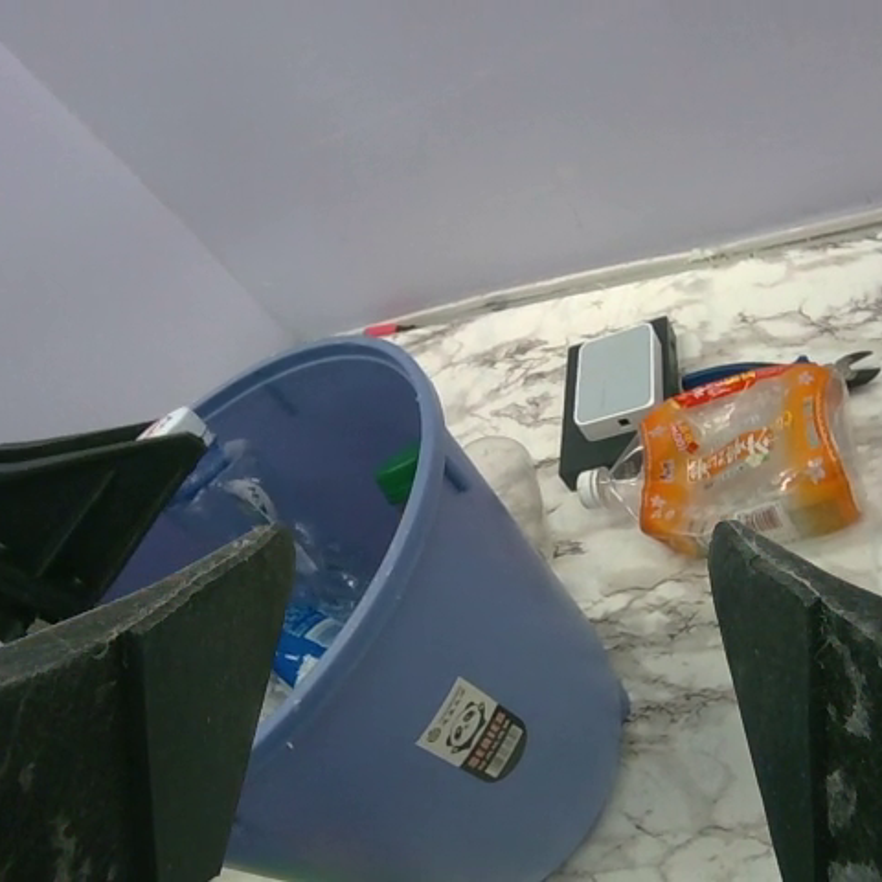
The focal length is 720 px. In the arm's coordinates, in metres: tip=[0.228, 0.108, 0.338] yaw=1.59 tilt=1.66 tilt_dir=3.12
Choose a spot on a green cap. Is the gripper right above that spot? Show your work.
Green cap: pixel (395, 476)
Where the gripper would land: below the image
Error right in the image ≈ -0.123 m
Error up in the image ≈ 0.160 m
Image right, in the arm's axes = (cos(yaw), sin(yaw)) = (cos(1.59), sin(1.59)) = (-0.019, 1.000)
Image up, in the arm's axes = (-sin(yaw), cos(yaw)) = (-1.000, -0.019)
Move = error right · image right + error up · image up = -0.123 · (-0.019, 1.000) + 0.160 · (-1.000, -0.019) = (-0.158, -0.126) m
New position = tip + move = (0.228, 0.108) + (-0.158, -0.126) = (0.070, -0.018) m
Length of the move = √((-0.158)² + (-0.126)²) = 0.202 m
Lined up (within 0.02 m)? 0.202 ≥ 0.02, so no
